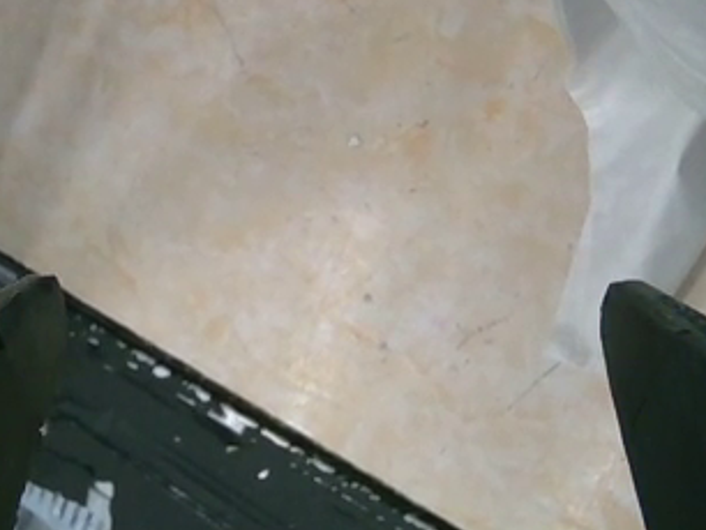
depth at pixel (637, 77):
44.8 centimetres
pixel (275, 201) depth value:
54.6 centimetres
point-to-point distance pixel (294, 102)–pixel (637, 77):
20.4 centimetres
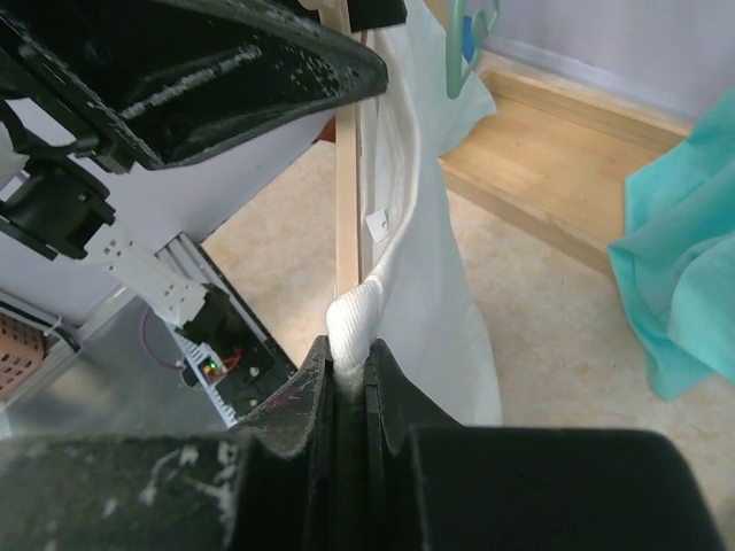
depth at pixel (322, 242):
81.7 centimetres
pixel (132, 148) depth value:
14.6 centimetres
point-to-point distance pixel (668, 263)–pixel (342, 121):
44.7 centimetres
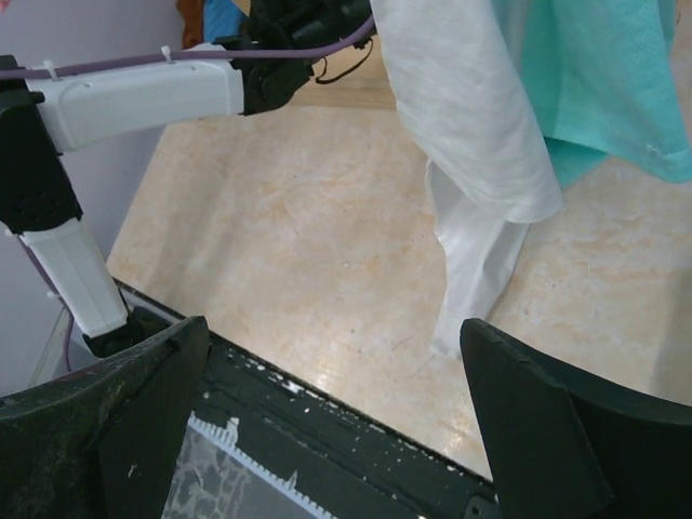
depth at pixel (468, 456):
45.5 centimetres
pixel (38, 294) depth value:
80.0 centimetres
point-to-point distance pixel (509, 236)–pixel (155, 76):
40.6 centimetres
